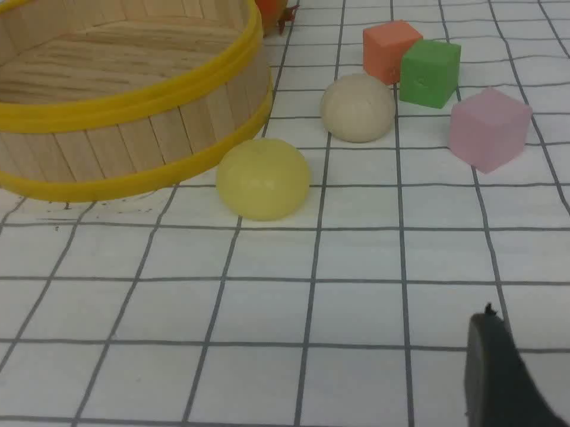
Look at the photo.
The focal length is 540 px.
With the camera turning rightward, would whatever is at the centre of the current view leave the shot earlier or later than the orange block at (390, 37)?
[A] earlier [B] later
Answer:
A
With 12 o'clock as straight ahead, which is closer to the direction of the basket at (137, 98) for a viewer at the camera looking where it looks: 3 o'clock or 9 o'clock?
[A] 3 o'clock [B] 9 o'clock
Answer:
B
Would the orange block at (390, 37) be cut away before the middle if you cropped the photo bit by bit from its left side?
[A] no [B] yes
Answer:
A
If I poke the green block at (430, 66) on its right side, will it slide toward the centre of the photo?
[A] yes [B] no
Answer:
A
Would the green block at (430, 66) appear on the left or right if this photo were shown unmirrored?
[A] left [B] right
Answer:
B
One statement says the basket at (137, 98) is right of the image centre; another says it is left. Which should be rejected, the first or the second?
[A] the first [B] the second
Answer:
A
